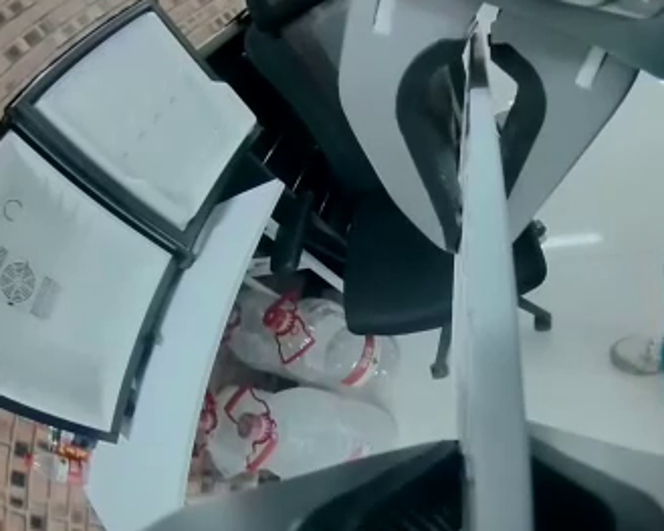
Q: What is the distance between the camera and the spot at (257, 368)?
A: 107.2 centimeters
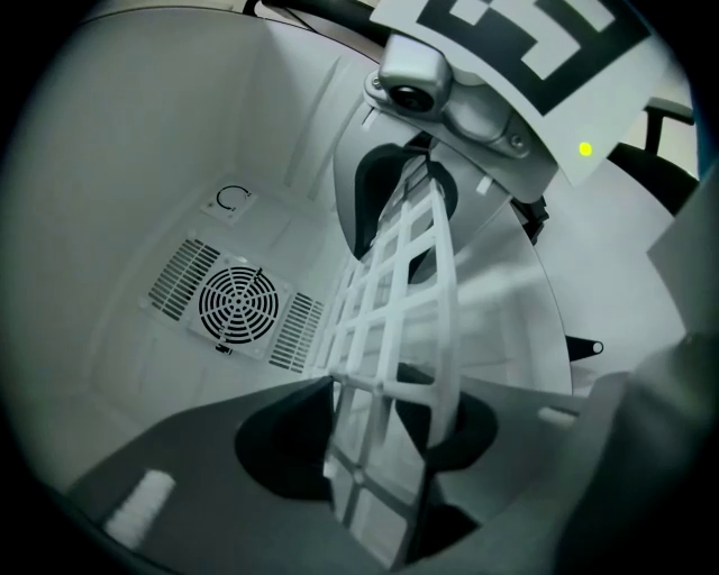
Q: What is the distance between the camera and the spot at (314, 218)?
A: 22.8 centimeters
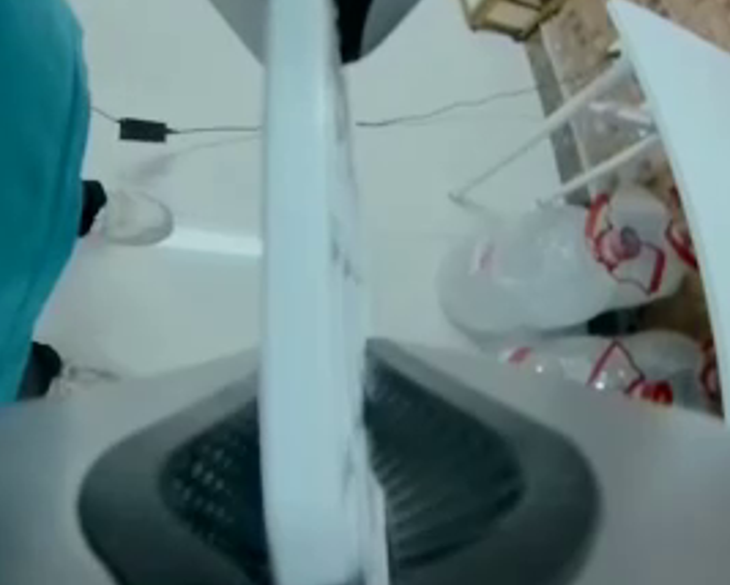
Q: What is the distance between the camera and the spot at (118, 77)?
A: 91.3 centimeters
